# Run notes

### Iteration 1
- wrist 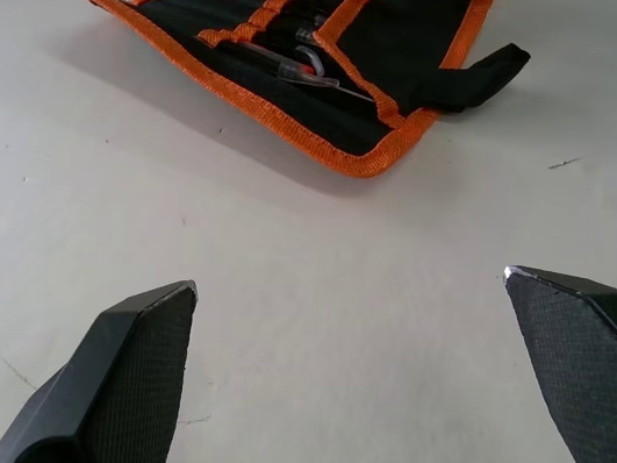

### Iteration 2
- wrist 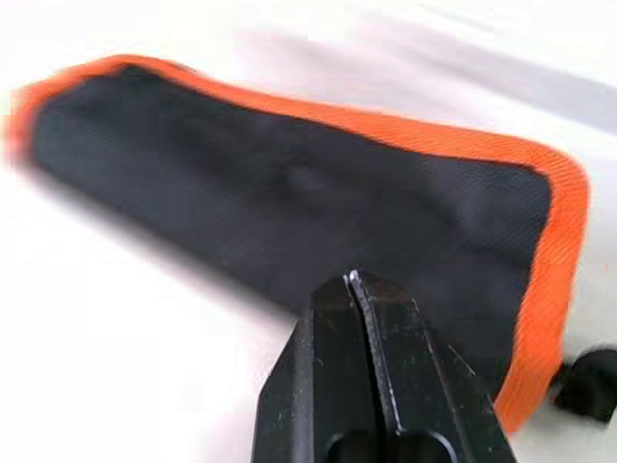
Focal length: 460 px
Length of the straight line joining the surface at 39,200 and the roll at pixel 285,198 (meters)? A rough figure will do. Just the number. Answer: 0.08
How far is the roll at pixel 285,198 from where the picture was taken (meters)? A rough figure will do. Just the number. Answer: 0.13
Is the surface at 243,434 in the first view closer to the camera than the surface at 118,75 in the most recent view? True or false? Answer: True
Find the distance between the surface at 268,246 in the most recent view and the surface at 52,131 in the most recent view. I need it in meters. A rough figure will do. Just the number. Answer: 0.08
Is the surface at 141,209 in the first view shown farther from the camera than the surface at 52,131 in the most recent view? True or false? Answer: True
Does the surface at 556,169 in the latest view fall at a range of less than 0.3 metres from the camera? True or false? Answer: True
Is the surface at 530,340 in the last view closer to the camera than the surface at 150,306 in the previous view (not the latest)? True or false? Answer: False
